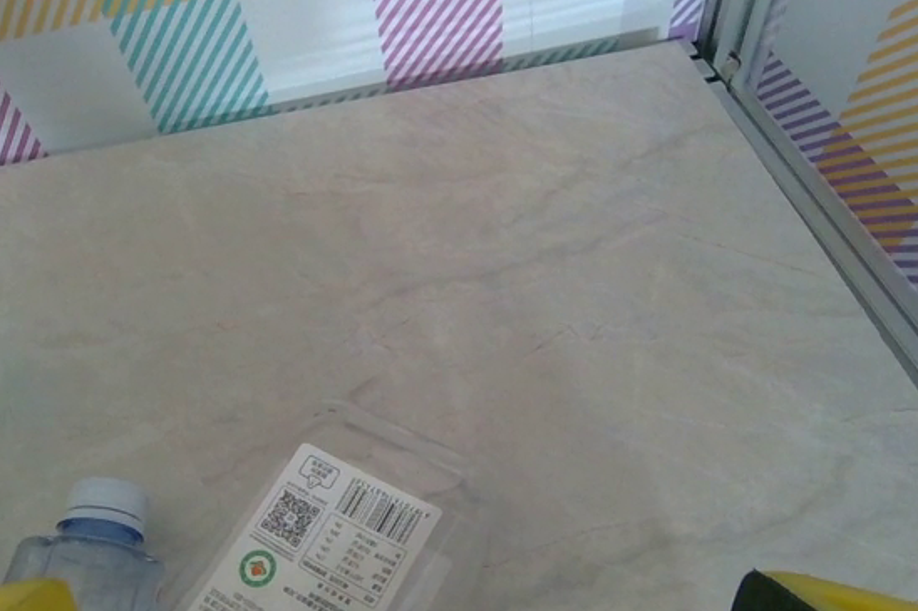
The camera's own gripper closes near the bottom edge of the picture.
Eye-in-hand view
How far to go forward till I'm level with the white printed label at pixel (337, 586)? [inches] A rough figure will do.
Approx. 4 inches.
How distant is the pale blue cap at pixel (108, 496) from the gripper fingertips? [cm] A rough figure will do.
Around 20 centimeters, I'd say.
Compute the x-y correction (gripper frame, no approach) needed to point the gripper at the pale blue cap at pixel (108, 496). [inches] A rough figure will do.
The alignment correction needed for the pale blue cap at pixel (108, 496) in the end effector's frame is 5 inches left and 4 inches down.
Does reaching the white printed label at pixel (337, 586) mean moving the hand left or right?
The answer is left.
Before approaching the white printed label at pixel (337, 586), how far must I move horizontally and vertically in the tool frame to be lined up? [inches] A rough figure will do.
Move 1 inch to the left and 4 inches down.
